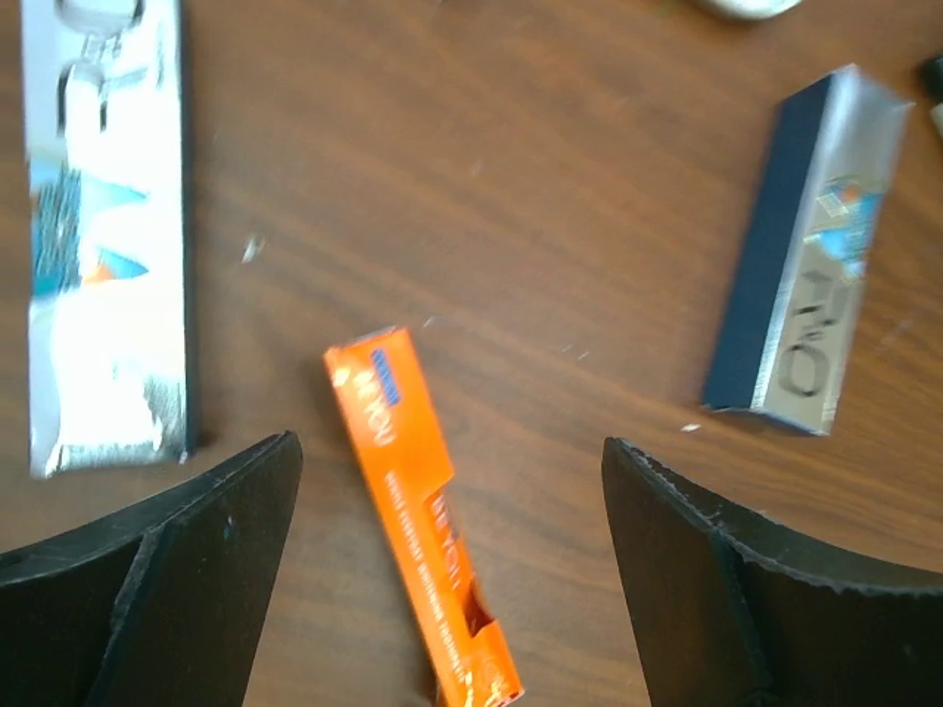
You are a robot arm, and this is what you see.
### Estimate how far the orange Curaprox toothpaste box located at (374, 371) sits to the left or right of the gripper tips. Round it.
Left by 0.03m

### How far does the hand have to reach forward to get level with the orange Curaprox toothpaste box located at (374, 371)? Round it.
About 0.06m

